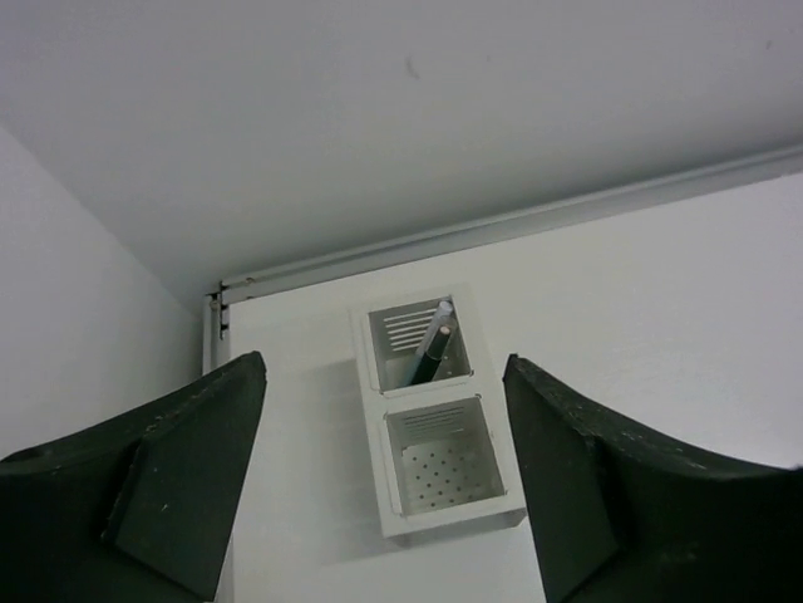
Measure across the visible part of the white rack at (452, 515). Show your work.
True size ~ 18.5 cm
Edge pixels: (409, 295), (455, 523)
Size in the image = sqrt((455 - 409)**2 + (523 - 295)**2) = 233 px
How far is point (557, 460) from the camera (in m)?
0.10
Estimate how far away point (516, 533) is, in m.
0.44
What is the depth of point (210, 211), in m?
0.57
